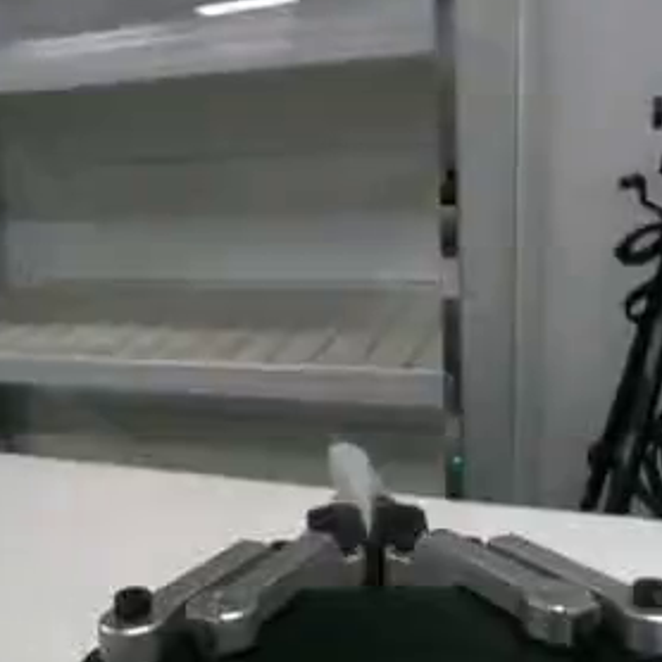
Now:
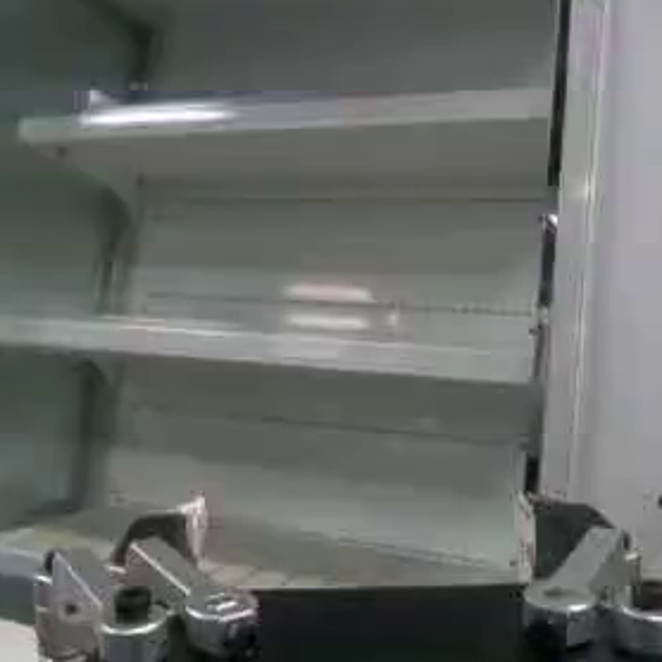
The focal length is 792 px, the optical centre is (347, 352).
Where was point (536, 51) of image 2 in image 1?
out of view
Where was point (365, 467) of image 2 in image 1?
[285, 198]
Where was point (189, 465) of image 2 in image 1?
[93, 228]
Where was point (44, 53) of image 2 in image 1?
out of view
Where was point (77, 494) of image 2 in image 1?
out of view
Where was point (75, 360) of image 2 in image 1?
out of view
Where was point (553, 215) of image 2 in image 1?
out of view
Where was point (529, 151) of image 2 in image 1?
out of view
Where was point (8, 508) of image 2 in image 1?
out of view
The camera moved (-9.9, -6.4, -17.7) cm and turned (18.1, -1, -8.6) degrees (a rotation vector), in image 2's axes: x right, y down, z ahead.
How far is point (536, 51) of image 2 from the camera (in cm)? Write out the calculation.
Same point in image 1: out of view, so can't triangulate
Depth by eye ≈ 139.2 cm
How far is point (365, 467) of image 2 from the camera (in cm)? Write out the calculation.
Same point in image 1: (285, 198)
Lens distortion: small
Without the rotation = (285, 198) rotated by (-18.1, 1, 8.6) degrees = (304, 443)
Disparity in x = 304 − 365 = -61 px
Pixels from centre = 304 − 347 = -43 px
Depth = (focal length × move right − pixels from centre × move ahead) / disparity = (792 × (-9.9) − (-43) × (-17.7)) / (-61) = (-7840.8 − 761.1) / (-61) = -8601.9 / (-61) = 141.0 cm
